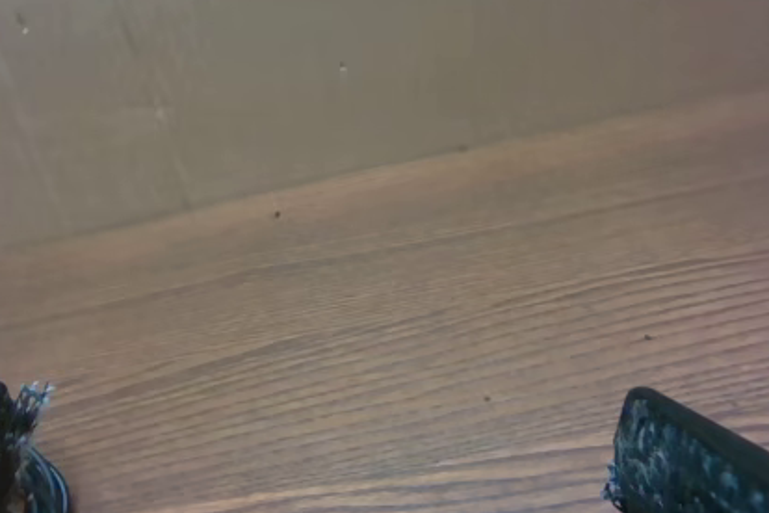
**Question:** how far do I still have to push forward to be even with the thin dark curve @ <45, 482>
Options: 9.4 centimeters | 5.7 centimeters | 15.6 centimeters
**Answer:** 15.6 centimeters

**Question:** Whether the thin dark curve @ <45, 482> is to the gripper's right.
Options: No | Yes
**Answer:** No

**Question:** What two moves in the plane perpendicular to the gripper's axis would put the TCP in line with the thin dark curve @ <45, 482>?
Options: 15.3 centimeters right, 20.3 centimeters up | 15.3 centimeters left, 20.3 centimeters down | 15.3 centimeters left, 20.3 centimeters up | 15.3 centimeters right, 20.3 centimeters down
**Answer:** 15.3 centimeters left, 20.3 centimeters down

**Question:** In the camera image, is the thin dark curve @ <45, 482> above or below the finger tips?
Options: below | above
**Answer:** below

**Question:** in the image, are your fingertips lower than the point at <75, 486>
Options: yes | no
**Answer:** no

